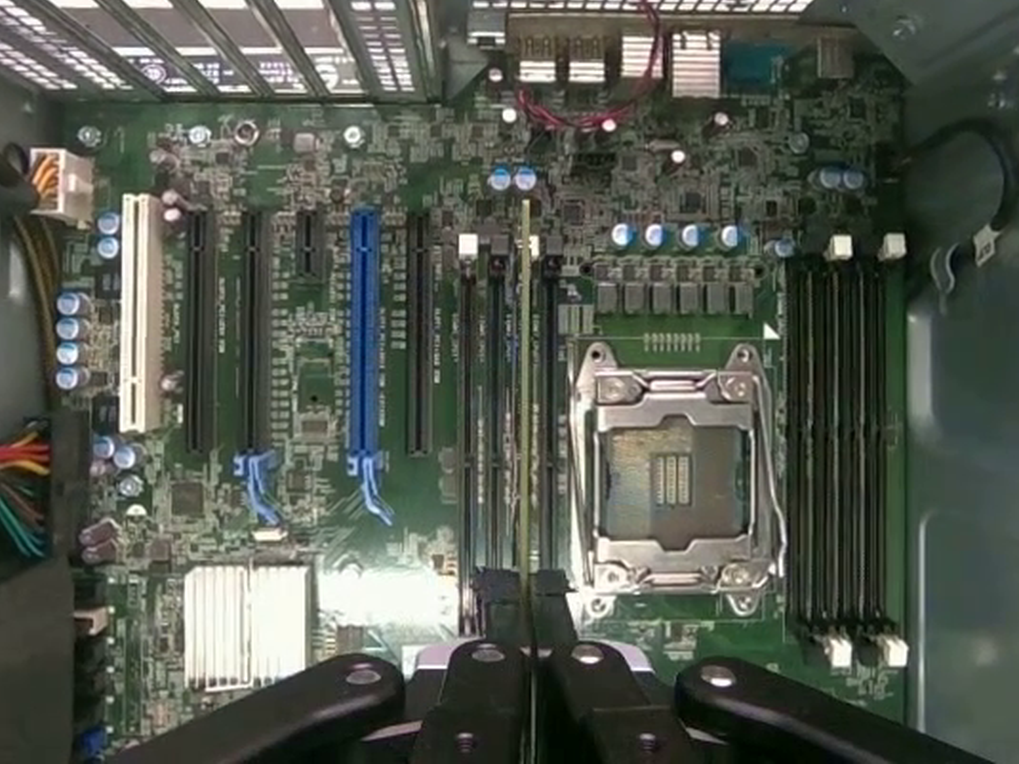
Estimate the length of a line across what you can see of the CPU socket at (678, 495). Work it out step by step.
Actual span ≈ 8.2 cm
Edge pixels: (678, 370), (678, 591)
Span in pixels = 591 - 370 = 221 px
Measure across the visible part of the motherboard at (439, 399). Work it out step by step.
Actual span ≈ 30.8 cm
Edge pixels: (89, 412), (904, 384)
Span in pixels = √((904 - 89)² + (412 - 384)²) = 815 px
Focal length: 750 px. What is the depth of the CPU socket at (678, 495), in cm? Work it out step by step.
Distance from the camera = focal length × actual span / span in pixels = 750 × 8.2 / 221 = 27.8 cm
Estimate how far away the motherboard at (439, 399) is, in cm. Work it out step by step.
Distance from the camera = focal length × actual span / span in pixels = 750 × 30.8 / 815 = 28.3 cm
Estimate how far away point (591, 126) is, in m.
0.282
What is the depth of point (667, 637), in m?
0.282
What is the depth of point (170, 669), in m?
0.278
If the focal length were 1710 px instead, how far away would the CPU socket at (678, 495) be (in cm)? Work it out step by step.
Distance from the camera = focal length × actual span / span in pixels = 1710 × 8.2 / 221 = 63.4 cm
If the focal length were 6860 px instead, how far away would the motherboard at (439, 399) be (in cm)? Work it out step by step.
Distance from the camera = focal length × actual span / span in pixels = 6860 × 30.8 / 815 = 259.2 cm
